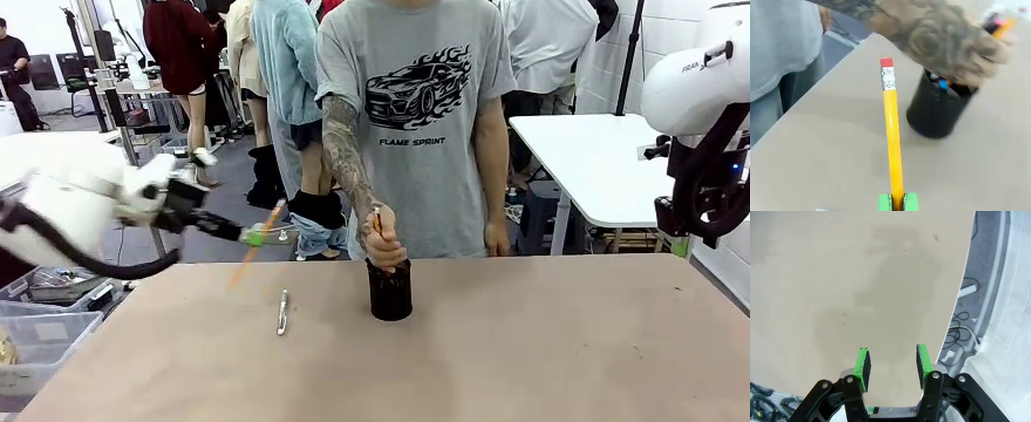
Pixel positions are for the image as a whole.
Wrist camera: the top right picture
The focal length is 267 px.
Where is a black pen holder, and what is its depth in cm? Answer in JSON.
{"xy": [936, 109], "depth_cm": 35.0}
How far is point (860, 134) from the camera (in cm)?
38.0
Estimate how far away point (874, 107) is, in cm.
41.2
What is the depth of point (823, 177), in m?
0.33
